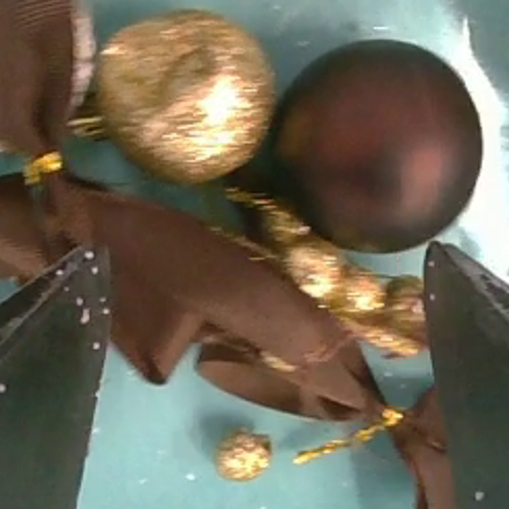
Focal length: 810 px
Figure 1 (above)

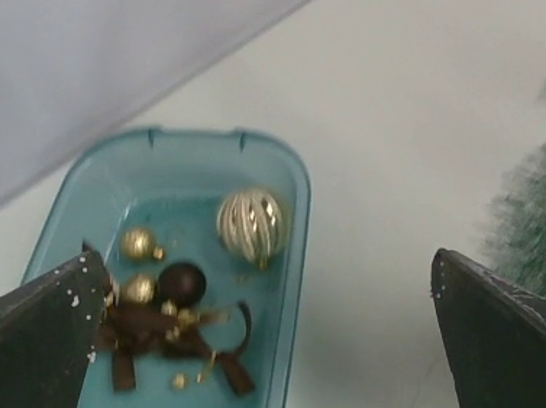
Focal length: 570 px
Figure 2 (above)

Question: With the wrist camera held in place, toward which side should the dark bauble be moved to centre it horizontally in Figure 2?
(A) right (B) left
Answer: A

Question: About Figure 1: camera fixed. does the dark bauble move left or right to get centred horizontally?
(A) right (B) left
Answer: B

